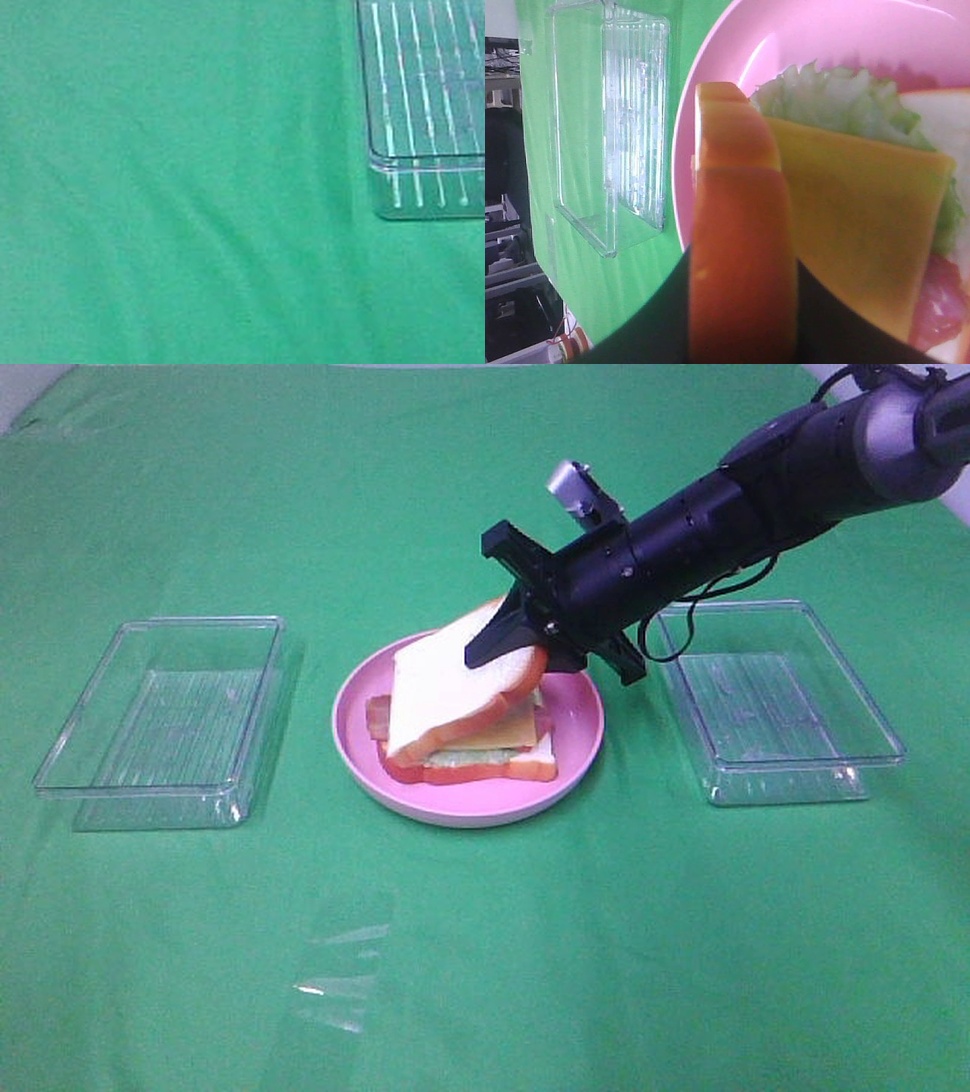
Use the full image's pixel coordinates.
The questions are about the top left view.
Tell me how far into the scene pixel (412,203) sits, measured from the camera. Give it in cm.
I'd estimate 49.5 cm.
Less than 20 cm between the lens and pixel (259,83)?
No
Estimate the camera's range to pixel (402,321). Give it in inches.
Somewhere near 18.0 in.
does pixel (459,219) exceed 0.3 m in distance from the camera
Yes
